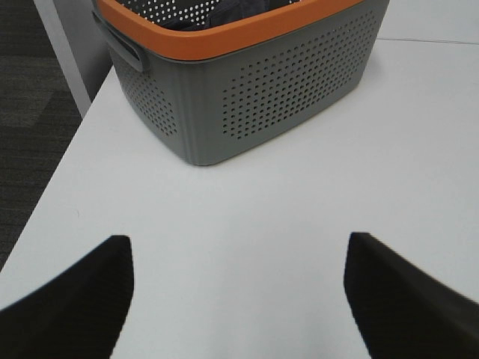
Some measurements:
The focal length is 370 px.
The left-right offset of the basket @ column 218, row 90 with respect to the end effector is 1.6 centimeters to the left.
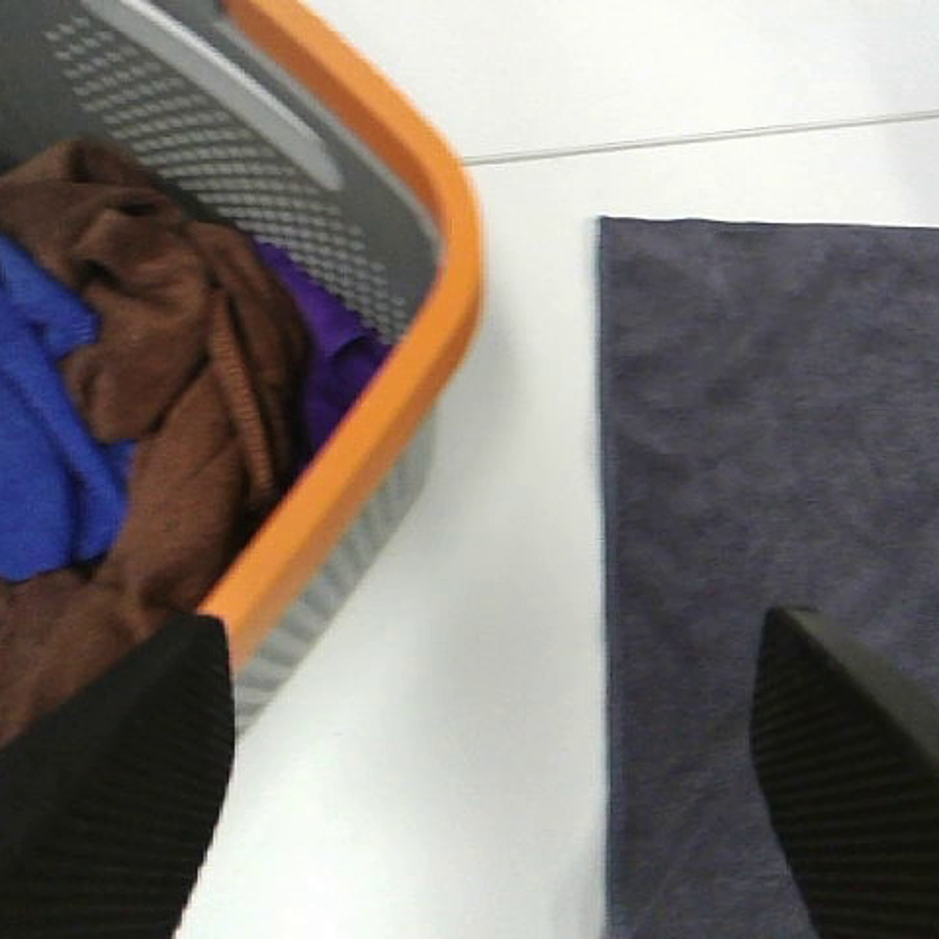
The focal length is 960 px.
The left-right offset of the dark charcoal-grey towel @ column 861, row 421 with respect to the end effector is 17.0 centimeters to the right.
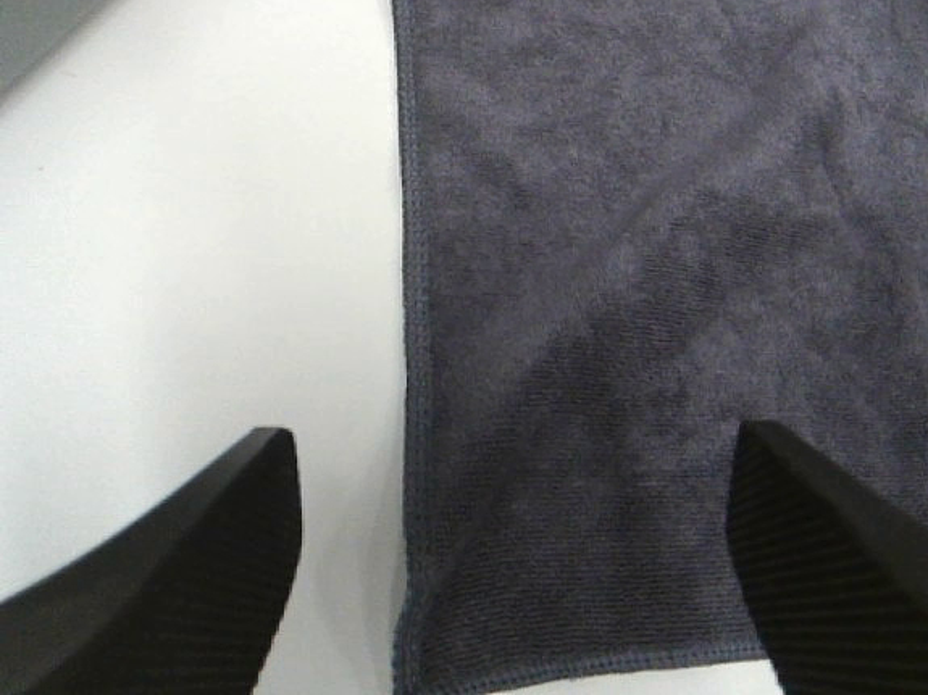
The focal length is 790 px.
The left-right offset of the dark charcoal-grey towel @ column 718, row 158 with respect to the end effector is 6.9 centimeters to the right.
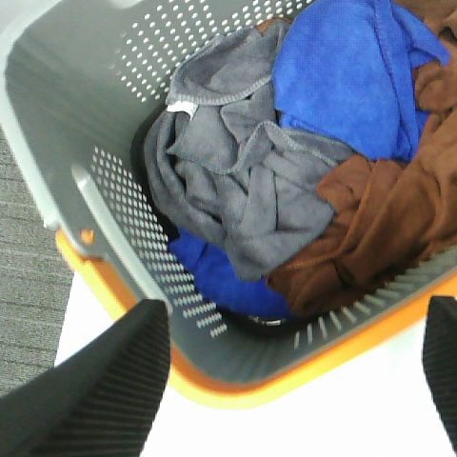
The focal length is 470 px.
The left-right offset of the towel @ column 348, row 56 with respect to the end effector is 4.9 centimeters to the right.
